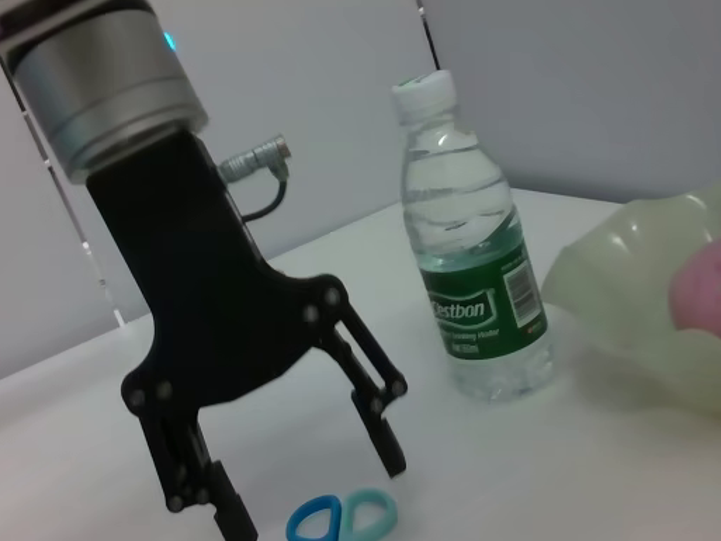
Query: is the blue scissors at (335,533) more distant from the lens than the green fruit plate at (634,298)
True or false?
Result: False.
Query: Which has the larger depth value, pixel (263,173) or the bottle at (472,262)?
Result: pixel (263,173)
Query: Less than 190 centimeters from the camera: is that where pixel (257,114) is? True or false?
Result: True.
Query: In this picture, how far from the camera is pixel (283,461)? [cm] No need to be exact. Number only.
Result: 48
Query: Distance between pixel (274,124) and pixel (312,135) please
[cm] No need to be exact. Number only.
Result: 4
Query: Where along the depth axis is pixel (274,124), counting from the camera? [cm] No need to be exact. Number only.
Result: 84
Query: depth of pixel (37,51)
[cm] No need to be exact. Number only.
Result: 27
